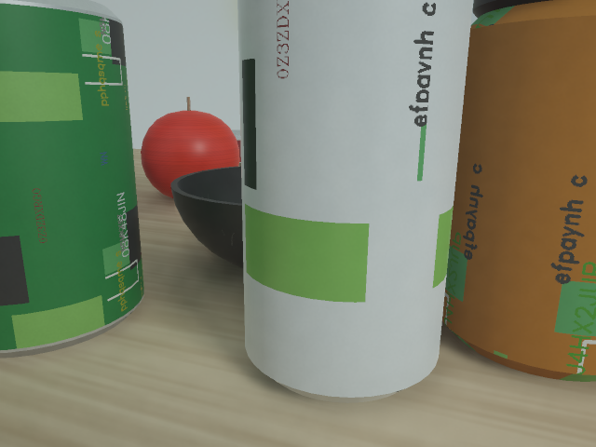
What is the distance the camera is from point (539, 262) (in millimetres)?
134

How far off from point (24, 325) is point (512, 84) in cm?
16.0

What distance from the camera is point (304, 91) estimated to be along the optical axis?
108 mm

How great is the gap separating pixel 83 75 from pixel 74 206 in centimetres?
4.0

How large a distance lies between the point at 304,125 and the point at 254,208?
0.091 feet

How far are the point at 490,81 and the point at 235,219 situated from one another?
10.3 cm

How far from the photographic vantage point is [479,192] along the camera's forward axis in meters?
0.14

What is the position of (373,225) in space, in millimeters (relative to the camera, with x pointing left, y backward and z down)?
(-18, -114, 1)

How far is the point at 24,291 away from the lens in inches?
5.76

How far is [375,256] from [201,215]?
0.333 ft

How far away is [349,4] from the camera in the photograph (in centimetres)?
10.1

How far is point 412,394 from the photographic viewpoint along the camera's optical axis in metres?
0.14

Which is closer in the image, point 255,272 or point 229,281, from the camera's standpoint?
point 255,272

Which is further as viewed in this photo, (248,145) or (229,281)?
(229,281)

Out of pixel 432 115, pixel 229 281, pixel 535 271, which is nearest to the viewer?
pixel 432 115

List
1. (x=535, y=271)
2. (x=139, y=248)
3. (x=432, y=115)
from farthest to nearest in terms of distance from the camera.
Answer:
(x=139, y=248), (x=535, y=271), (x=432, y=115)

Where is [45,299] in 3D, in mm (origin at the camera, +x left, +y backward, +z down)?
(79, -150, 24)

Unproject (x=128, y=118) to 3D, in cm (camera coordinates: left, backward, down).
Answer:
(6.0, -17.1, -3.7)

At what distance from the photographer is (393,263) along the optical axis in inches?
4.63

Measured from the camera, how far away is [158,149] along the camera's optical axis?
34.0 centimetres

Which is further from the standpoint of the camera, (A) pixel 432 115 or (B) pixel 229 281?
(B) pixel 229 281

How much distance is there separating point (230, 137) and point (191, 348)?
0.23 meters

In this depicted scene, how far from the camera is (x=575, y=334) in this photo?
135 mm
